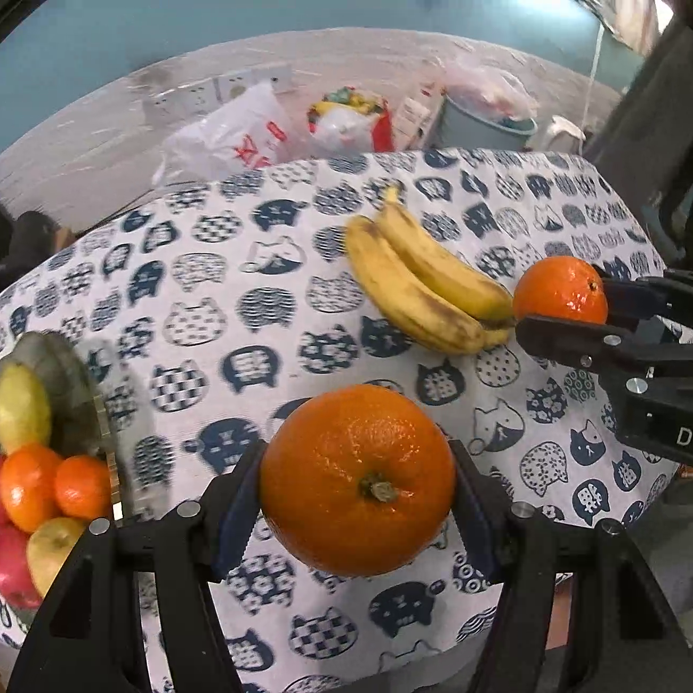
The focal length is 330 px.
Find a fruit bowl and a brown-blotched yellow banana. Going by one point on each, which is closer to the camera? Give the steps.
Fruit bowl: pixel (78, 412), depth ≈ 19.1 cm
Brown-blotched yellow banana: pixel (401, 297), depth ≈ 21.3 cm
Comparison: 19.1 < 21.3
Answer: fruit bowl
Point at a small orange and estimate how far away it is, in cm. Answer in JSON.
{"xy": [81, 467], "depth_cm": 14.0}
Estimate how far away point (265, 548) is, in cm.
16.3
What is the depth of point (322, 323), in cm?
22.9
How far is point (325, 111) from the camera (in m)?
0.510
